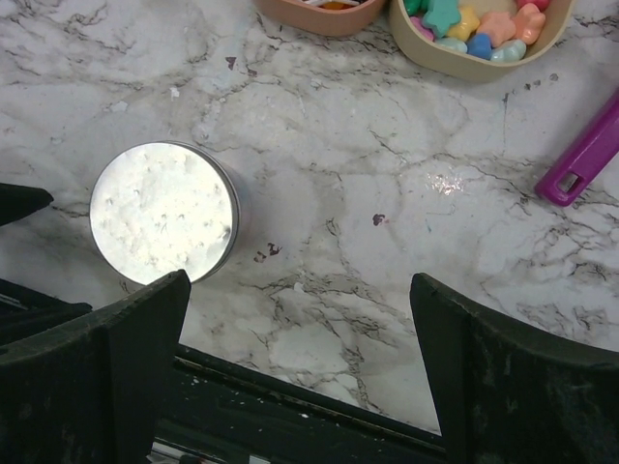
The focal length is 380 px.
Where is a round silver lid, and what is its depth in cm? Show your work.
Position in the image: (162, 213)
Edges: (90, 217), (233, 208)
Span in pixels = sqrt((233 - 90)**2 + (217 - 208)**2) = 143 px
True span ~ 8.1 cm
Depth = focal length * true span / span in pixels = 380 * 8.1 / 143 = 21.5 cm
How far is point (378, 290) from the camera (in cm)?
27.9
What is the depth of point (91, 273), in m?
0.28
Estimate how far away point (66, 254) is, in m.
0.28
